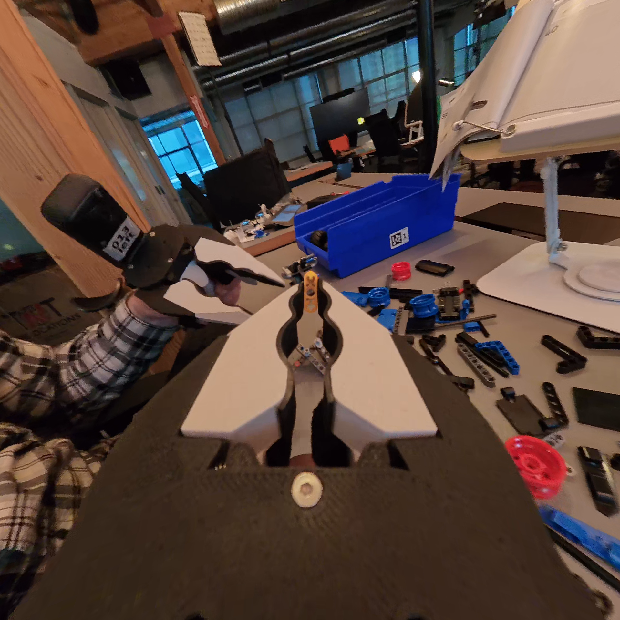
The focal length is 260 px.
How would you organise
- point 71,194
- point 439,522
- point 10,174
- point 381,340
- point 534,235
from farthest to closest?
1. point 10,174
2. point 534,235
3. point 71,194
4. point 381,340
5. point 439,522

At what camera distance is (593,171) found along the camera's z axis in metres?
1.696

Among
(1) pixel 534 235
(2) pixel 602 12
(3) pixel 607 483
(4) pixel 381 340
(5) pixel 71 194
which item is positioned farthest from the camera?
(1) pixel 534 235

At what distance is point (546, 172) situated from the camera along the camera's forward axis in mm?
274

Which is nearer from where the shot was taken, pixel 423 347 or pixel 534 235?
pixel 423 347

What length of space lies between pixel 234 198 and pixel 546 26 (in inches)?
43.58

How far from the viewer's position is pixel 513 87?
0.882 feet

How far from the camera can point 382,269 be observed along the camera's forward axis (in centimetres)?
48.2

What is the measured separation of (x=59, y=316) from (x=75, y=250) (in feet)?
7.964

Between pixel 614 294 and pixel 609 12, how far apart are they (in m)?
0.249

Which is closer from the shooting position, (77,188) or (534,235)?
(77,188)

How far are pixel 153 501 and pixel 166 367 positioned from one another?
82.5 centimetres

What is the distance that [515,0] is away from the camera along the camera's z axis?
59.45 inches

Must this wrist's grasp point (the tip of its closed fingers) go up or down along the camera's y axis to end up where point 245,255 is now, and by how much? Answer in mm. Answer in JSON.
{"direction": "up", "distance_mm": 37}

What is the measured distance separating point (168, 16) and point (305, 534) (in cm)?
575.5

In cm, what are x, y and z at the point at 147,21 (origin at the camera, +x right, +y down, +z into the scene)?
(-224.1, -396.4, 357.8)

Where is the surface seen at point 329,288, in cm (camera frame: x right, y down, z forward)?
(0.9, -1.0, 12.4)

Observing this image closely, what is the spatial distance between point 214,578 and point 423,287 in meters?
0.410

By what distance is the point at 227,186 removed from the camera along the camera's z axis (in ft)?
3.794

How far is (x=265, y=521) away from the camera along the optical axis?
0.149ft

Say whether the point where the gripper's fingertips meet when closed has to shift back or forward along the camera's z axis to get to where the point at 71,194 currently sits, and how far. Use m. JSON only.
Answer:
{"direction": "forward", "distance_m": 0.036}

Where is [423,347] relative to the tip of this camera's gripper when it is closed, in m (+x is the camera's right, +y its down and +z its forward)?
(0.126, 0.056, 0.137)

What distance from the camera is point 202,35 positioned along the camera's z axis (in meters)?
2.089

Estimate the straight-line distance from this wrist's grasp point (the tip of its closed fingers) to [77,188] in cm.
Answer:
18.9

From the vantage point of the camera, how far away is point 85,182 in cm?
19.2

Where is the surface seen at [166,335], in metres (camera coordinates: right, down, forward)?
(-0.203, 0.037, 0.367)
